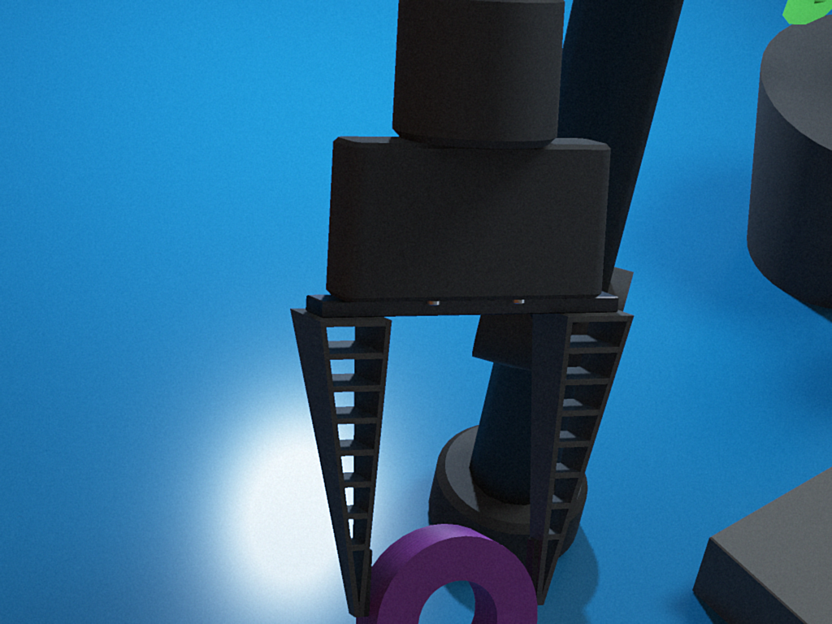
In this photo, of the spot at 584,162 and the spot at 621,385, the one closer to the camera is the spot at 584,162.
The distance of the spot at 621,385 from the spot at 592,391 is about 1.8 feet.
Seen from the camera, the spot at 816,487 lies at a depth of 5.0 feet.
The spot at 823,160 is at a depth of 5.2 feet.
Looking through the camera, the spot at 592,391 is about 3.5 feet away.
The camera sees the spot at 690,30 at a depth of 6.1 feet.
